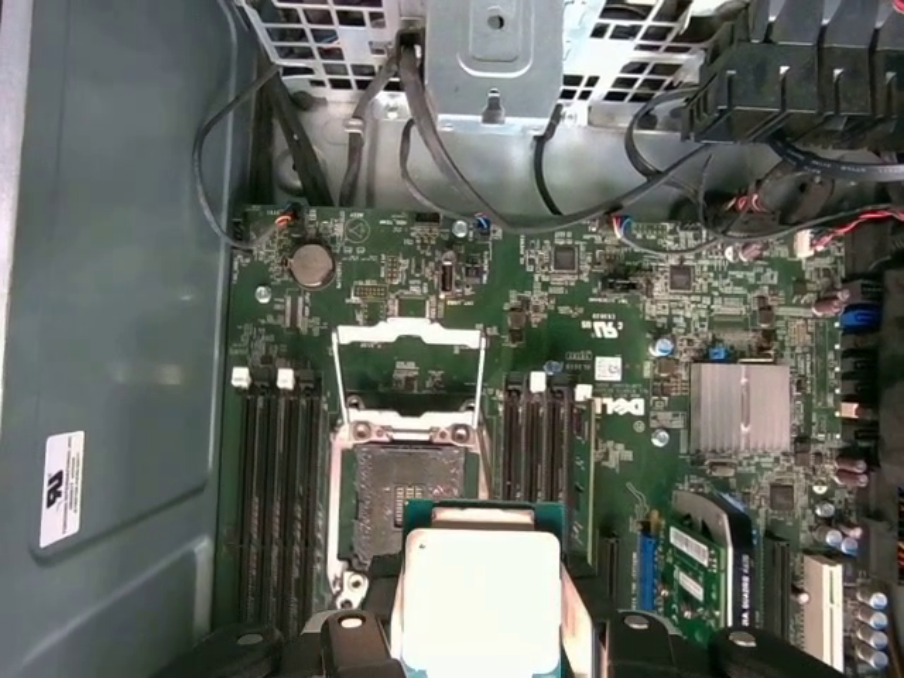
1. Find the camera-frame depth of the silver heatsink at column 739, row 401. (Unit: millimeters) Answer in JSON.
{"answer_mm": 261}
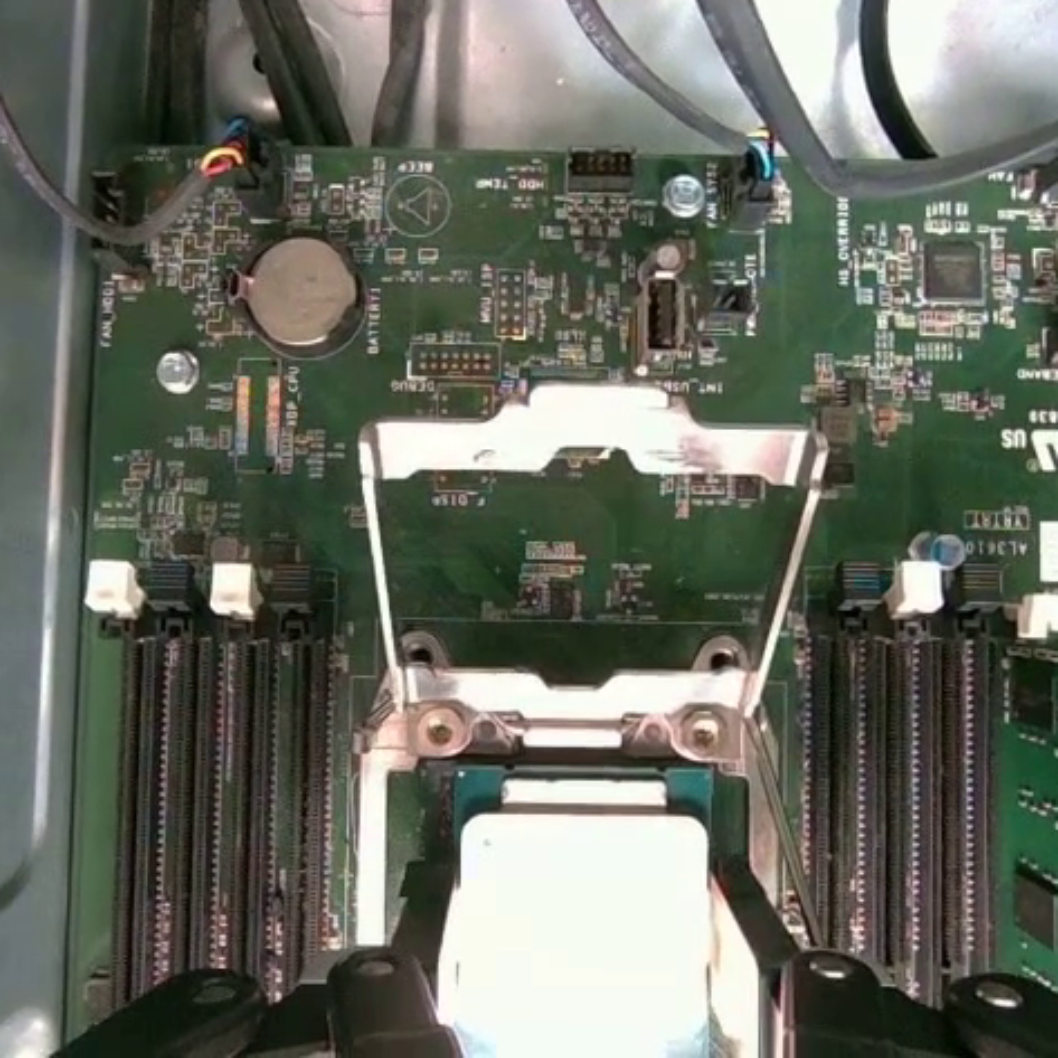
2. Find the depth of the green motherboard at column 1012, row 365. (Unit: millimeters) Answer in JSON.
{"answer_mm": 167}
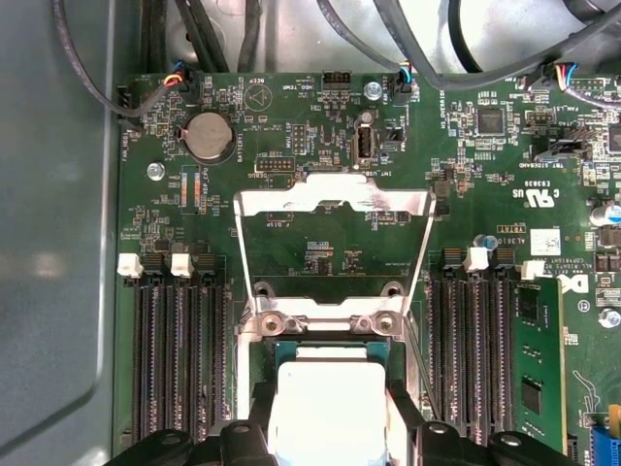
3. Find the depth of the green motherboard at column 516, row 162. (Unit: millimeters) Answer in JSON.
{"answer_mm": 167}
